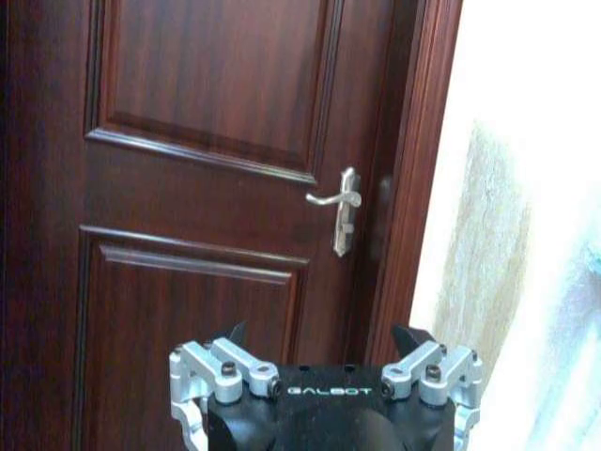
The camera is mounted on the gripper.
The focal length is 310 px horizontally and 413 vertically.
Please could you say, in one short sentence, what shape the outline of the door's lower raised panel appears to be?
It appears to be rectangular.
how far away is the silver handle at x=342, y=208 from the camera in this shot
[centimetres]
65.3 cm.
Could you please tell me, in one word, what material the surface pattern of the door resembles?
Wood
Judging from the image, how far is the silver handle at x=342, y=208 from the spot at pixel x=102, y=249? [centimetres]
47.3 cm.
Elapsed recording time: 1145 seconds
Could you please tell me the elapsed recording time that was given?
1145 seconds
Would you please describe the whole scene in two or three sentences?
A dark reddish-brown door with raised panels and a silver lever handle stands closed or nearly closed in its frame. To the right is a bright white wall with some discoloured patches. A black and silver gripper marked GALBOT is visible at the bottom of the view.
